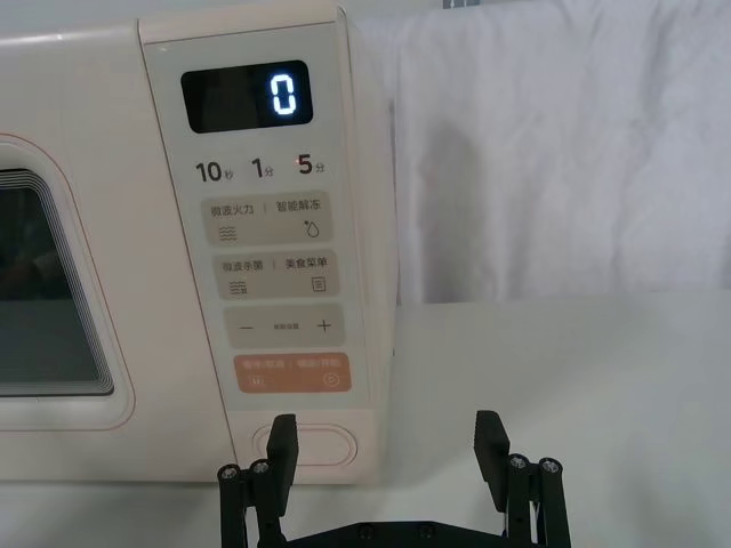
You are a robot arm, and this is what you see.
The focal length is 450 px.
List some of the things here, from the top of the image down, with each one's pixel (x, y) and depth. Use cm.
1. white curtain: [543, 147]; 50.5 cm
2. white microwave oven: [198, 246]; 20.6 cm

